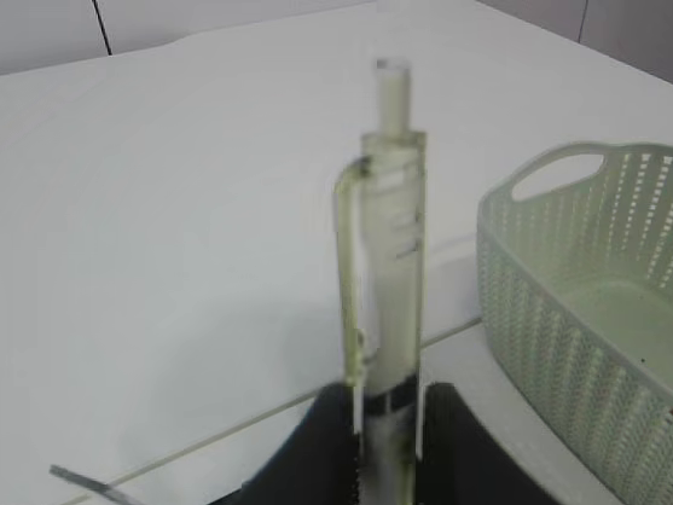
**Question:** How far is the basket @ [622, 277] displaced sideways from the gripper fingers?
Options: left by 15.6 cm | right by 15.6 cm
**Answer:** right by 15.6 cm

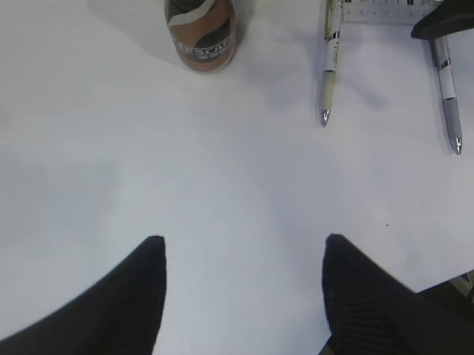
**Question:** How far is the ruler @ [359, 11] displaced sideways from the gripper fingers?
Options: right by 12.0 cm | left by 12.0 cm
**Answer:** right by 12.0 cm

